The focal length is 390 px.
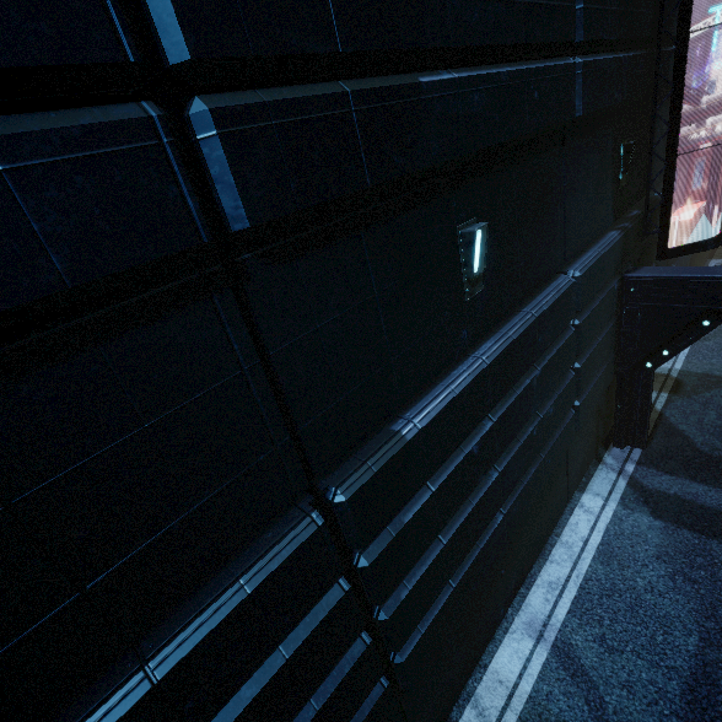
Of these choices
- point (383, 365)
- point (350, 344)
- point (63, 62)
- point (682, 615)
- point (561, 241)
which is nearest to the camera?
point (63, 62)

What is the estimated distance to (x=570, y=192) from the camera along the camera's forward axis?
6.66 meters

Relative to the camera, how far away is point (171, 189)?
220cm

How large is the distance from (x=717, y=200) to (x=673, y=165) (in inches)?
531

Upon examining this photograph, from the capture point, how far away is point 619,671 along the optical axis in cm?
675

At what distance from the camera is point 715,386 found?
12162 mm

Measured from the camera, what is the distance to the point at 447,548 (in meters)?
5.22

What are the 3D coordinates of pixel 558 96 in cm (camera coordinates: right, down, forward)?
(264, -356, 532)

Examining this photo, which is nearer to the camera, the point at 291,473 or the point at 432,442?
the point at 291,473

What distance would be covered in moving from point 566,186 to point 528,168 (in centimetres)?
146

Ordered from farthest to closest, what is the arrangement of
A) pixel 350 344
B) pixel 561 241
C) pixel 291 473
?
pixel 561 241
pixel 350 344
pixel 291 473

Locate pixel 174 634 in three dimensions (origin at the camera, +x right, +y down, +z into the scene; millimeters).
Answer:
(-1337, 1959, 2800)

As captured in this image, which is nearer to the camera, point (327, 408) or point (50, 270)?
point (50, 270)

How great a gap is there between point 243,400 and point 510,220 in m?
4.40

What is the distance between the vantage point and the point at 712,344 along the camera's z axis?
1399 cm

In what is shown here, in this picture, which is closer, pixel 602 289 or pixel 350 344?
pixel 350 344

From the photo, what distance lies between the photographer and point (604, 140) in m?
7.39

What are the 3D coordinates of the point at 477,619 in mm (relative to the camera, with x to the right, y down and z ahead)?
(2008, 4493, 6876)

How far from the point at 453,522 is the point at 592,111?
661 centimetres

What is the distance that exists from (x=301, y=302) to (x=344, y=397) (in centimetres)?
103

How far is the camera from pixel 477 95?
13.3 ft

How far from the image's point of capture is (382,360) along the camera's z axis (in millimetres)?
4020

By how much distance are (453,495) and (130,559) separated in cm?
373
